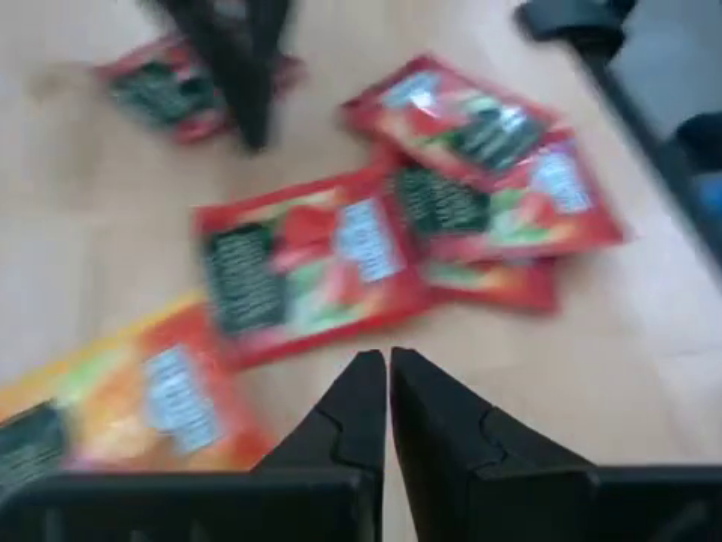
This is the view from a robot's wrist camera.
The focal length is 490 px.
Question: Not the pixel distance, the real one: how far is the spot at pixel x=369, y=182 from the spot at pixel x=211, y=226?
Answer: 6.2 cm.

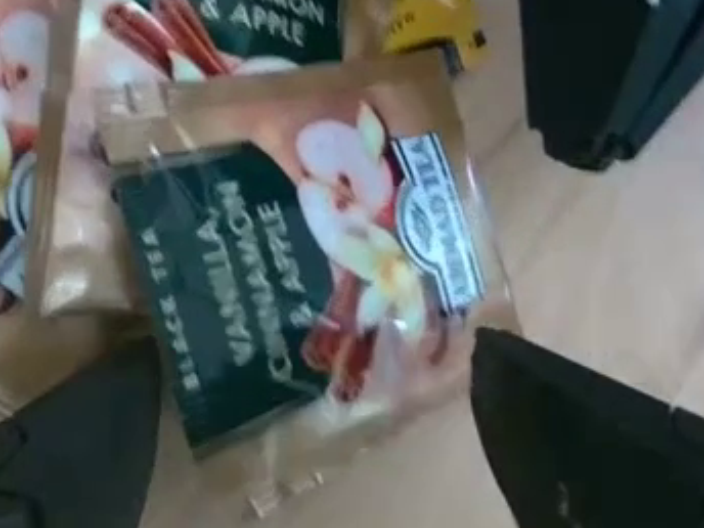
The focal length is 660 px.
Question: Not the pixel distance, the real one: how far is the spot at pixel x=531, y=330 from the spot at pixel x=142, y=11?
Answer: 9.5 cm.

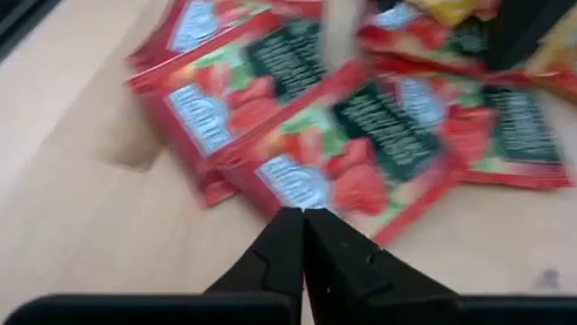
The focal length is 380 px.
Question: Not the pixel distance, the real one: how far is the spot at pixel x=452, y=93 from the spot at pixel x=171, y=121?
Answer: 12.3 cm.

